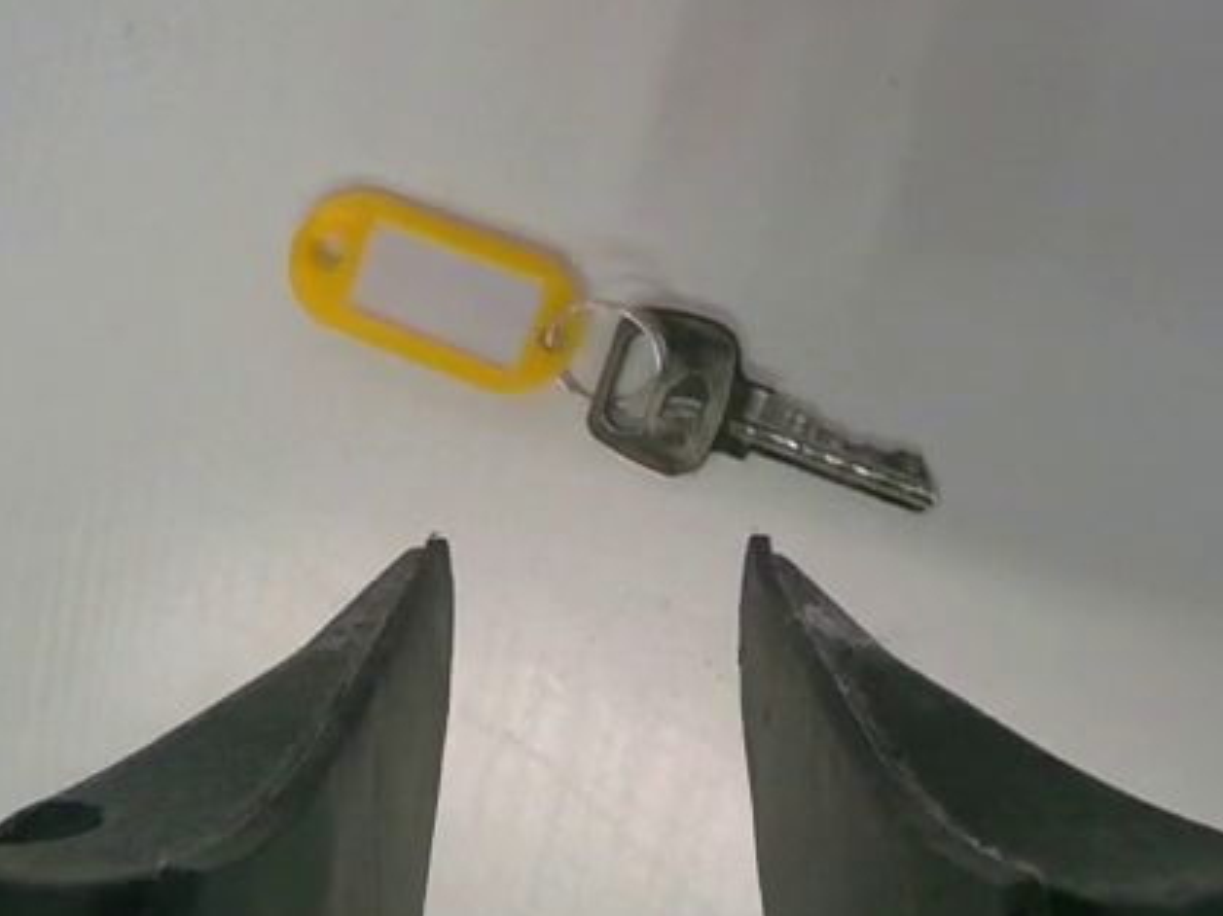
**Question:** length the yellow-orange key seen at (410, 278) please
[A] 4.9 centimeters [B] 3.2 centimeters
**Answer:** A

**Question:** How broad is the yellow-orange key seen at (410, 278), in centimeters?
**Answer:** 2.3 centimeters

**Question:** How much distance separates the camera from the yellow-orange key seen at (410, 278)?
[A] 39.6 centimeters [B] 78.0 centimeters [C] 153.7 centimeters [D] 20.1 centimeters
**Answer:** D

